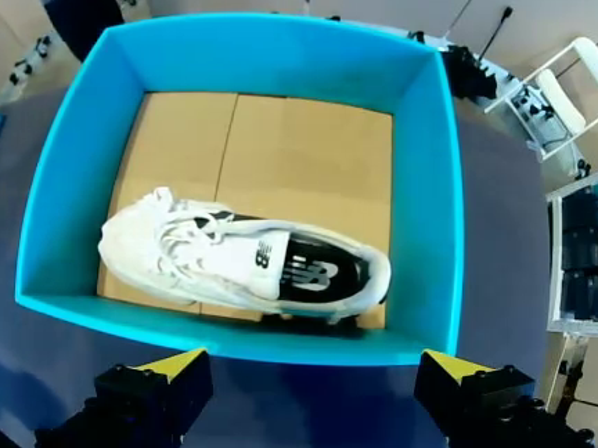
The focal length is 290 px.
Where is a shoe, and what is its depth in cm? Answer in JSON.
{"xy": [183, 250], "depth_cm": 22.5}
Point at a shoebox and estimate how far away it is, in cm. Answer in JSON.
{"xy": [298, 163], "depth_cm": 33.8}
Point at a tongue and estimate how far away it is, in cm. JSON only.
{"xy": [245, 260], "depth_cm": 21.7}
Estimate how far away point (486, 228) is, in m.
0.37
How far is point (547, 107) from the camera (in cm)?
140.0
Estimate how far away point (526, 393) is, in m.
0.06
